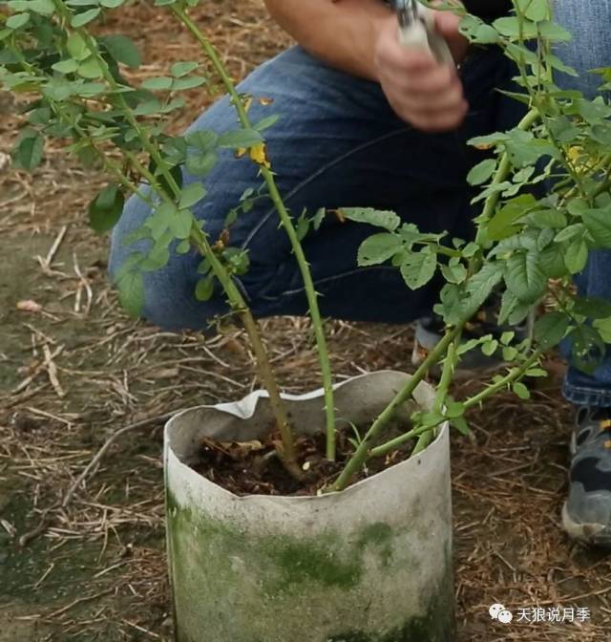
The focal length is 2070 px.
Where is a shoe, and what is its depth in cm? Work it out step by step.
Position in the image: (471, 331)
Edges: (413, 345), (528, 331)
Size in pixels = √((528 − 413)² + (345 − 331)²) = 116 px
Actual size ≈ 14.1 cm
Distance = focal length × actual size / size in pixels = 2070 × 14.1 / 116 = 251.6 cm
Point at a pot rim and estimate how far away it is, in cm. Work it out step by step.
Position in the image: (298, 398)
Edges: (166, 450), (447, 438)
Size in pixels = √((447 − 166)² + (450 − 438)²) = 281 px
Actual size ≈ 25.5 cm
Distance = focal length × actual size / size in pixels = 2070 × 25.5 / 281 = 187.8 cm
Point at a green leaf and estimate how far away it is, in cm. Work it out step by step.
Position in the image: (372, 217)
Edges: (340, 210), (400, 223)
Size in pixels = √((400 − 340)² + (223 − 210)²) = 61 px
Actual size ≈ 5.2 cm
Distance = focal length × actual size / size in pixels = 2070 × 5.2 / 61 = 176.5 cm
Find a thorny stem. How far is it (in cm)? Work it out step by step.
Position in the image: (438, 347)
Edges: (344, 487), (536, 112)
Size in pixels = √((536 − 344)² + (487 − 112)²) = 421 px
Actual size ≈ 37.6 cm
Distance = focal length × actual size / size in pixels = 2070 × 37.6 / 421 = 184.9 cm
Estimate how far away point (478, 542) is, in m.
2.214
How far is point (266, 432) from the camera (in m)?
2.019
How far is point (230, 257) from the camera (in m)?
1.945
